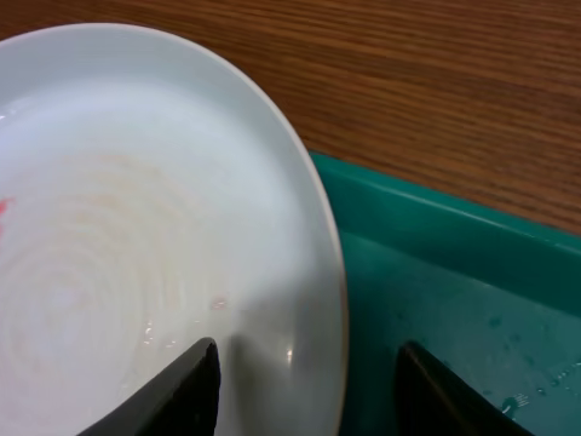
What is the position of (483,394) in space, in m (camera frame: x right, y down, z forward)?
(0.053, 0.049, 0.106)

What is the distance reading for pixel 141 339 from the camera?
11.9 cm

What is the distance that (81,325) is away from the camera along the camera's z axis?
12.4cm

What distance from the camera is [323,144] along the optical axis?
5.76 inches

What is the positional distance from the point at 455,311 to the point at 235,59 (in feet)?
0.44

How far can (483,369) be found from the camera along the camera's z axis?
108 mm

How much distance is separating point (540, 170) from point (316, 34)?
0.10 meters

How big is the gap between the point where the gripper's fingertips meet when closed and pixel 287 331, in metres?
0.01

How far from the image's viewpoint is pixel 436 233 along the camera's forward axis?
0.382 feet

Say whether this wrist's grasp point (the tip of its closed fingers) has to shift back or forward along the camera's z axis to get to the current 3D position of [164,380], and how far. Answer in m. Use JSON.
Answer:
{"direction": "back", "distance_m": 0.023}

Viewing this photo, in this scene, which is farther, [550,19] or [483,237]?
[550,19]

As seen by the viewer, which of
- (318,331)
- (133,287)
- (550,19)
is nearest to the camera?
(318,331)

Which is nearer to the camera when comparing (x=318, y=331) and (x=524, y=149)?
(x=318, y=331)

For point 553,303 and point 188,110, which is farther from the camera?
point 188,110

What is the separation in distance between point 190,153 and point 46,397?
0.09m

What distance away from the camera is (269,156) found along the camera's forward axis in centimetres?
11.9

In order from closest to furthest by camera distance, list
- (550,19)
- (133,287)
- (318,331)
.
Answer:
(318,331) < (133,287) < (550,19)

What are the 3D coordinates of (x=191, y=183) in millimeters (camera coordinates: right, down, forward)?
(-32, -11, 128)

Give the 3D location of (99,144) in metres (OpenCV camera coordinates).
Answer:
(-0.067, -0.026, 0.140)

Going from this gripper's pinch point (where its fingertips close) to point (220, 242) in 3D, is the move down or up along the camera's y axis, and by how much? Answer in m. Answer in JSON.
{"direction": "up", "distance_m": 0.027}

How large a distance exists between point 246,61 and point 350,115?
2.15 inches

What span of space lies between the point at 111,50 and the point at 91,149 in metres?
0.04

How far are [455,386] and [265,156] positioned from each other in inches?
3.16

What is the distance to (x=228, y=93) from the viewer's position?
124 millimetres

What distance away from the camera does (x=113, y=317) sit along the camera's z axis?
123mm

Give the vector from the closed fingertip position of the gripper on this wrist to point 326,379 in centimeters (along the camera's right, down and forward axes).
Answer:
(0.6, 0.6, 0.3)

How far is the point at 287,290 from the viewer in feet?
0.36
